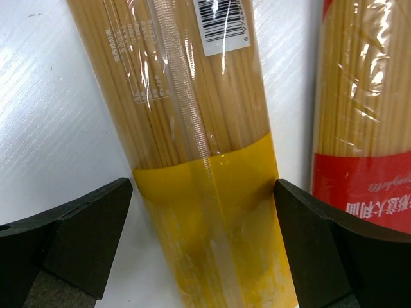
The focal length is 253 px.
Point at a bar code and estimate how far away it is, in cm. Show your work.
Position in the image: (221, 26)
Edge pixels: (199, 28), (246, 18)
Apparent span = √((246 - 199)² + (28 - 18)²) = 48 px
Physical span ≈ 2.1 cm
Distance = focal length · physical span / apparent span = 253 · 2.1 / 48 = 11.1 cm
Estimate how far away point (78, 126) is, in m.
0.14
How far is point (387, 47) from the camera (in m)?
0.13
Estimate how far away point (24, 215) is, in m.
0.15
